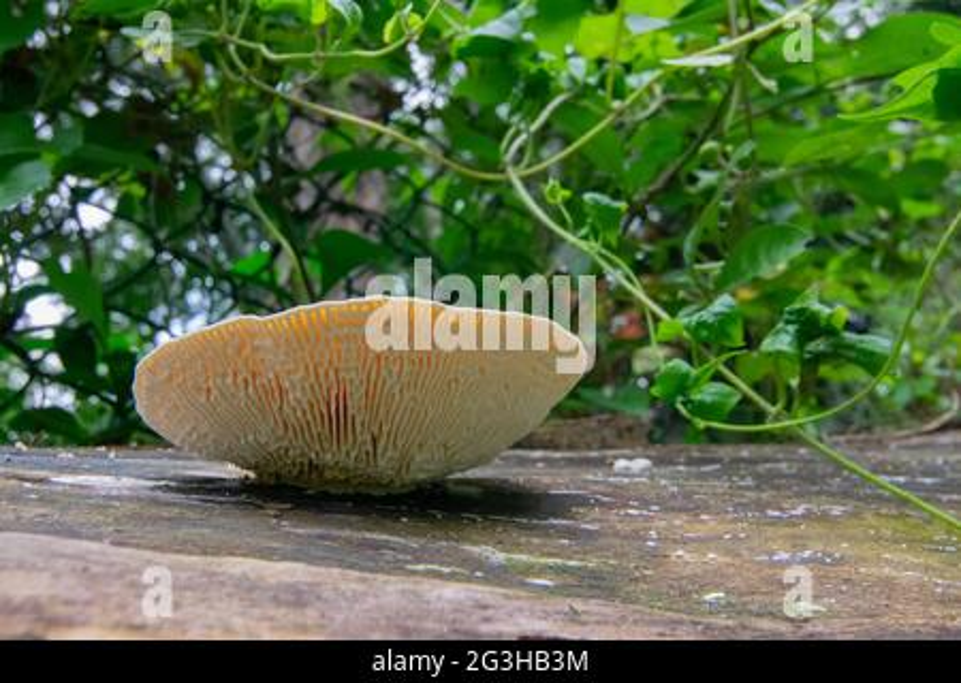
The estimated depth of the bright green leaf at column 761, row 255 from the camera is 52 cm.
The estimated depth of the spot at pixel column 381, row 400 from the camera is 38 cm.
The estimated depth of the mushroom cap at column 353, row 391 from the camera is 38 cm.
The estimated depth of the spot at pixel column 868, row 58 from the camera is 54 cm.
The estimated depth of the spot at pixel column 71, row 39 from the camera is 62 cm.
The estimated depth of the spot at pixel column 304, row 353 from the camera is 37 cm.
